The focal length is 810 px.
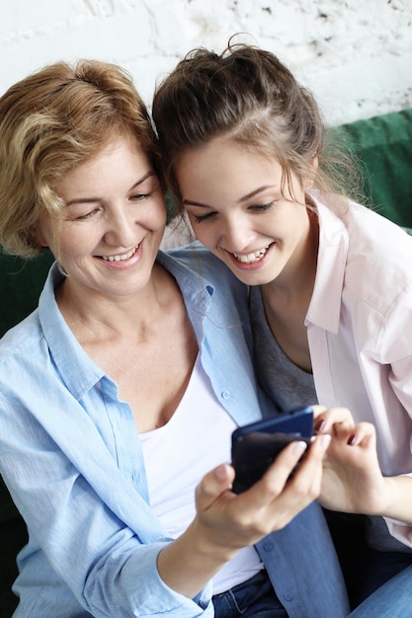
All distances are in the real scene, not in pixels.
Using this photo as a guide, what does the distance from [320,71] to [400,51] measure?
0.75 ft

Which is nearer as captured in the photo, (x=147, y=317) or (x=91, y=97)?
(x=91, y=97)

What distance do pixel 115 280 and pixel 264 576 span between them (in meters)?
0.59

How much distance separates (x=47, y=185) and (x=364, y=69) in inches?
44.2

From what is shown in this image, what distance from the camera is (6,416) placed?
1.29 m

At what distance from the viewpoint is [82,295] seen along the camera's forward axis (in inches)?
55.7

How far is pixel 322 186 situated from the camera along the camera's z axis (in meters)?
1.36

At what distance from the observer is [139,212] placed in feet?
4.21

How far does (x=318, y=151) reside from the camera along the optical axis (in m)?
1.35

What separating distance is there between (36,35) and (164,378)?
2.72 feet

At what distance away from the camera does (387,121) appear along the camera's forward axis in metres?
1.79

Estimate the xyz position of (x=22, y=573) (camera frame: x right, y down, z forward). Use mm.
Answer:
(-341, 490, 1508)

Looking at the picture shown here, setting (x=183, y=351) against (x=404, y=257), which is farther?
(x=183, y=351)

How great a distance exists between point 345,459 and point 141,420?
0.43 m

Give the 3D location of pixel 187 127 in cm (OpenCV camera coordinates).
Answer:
(-3, -27, 123)

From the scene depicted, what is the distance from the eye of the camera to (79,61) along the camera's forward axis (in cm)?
130

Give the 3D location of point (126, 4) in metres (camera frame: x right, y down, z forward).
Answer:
(-0.17, -0.67, 1.79)

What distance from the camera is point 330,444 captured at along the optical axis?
1.10 metres

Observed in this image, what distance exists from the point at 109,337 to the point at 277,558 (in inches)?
19.4

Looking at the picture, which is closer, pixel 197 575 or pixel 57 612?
pixel 197 575

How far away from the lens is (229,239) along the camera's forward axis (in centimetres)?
125
